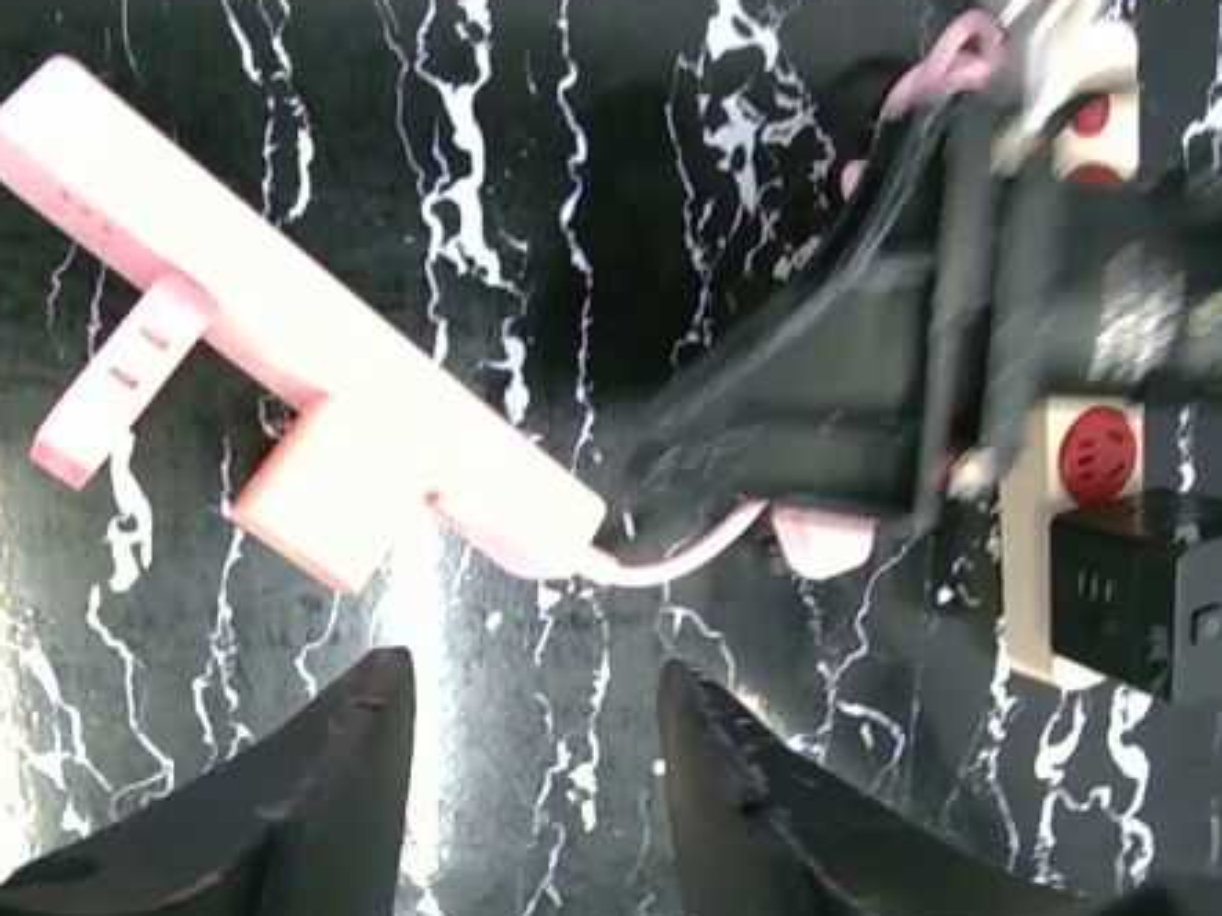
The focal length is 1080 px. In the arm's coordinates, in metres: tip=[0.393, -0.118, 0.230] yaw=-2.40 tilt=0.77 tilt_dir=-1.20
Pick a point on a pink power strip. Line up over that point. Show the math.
Pink power strip: pixel (387, 445)
Spot straight below the gripper: (355, 525)
Gap right in the picture ≈ 0.010 m
Gap up in the picture ≈ 0.022 m
Picture right, in the arm's axes = (cos(yaw), sin(yaw)) = (cos(-2.40), sin(-2.40)) = (-0.737, -0.675)
Picture up, in the arm's axes = (-sin(yaw), cos(yaw)) = (0.675, -0.737)
Move = gap right * picture right + gap up * picture up = 0.010 * (-0.737, -0.675) + 0.022 * (0.675, -0.737) = (0.007, -0.023) m
New position = tip + move = (0.393, -0.118) + (0.007, -0.023) = (0.400, -0.141) m
Distance to move = sqrt(0.007^2 + (-0.023)^2) = 0.024 m
Lined up already (within 0.02 m)? 0.024 >= 0.02, so no
